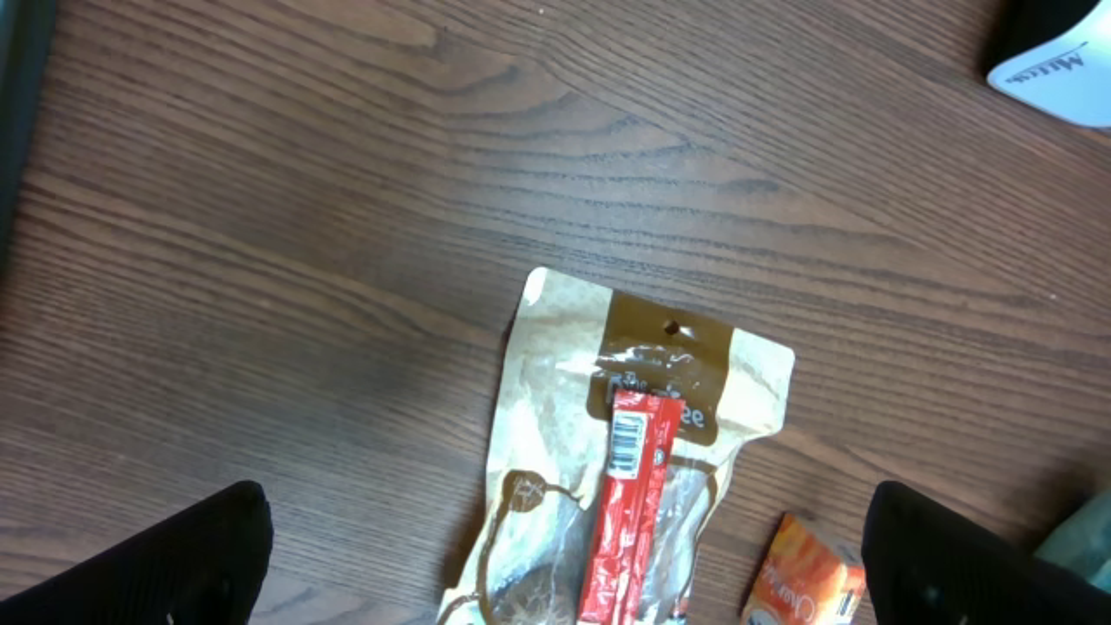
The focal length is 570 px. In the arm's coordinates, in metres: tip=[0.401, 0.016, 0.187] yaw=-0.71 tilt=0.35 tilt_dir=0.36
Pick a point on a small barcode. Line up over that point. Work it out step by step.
Small barcode: at (627, 436)
Going straight down, the gripper lands at: (491, 323)
Error right in the image ~ 0.060 m
Error up in the image ~ -0.049 m
Image right, in the arm's axes = (cos(yaw), sin(yaw)) = (cos(-0.71), sin(-0.71)) = (0.758, -0.652)
Image up, in the arm's axes = (-sin(yaw), cos(yaw)) = (0.652, 0.758)
Move = error right * image right + error up * image up = 0.060 * (0.758, -0.652) + (-0.049) * (0.652, 0.758) = (0.014, -0.076) m
Target = tip + move = (0.401, 0.016) + (0.014, -0.076) = (0.415, -0.060) m
Length of the move = sqrt(0.014**2 + (-0.076)**2) = 0.077 m
Lined up to begin with (within 0.02 m)? 0.077 >= 0.02, so no
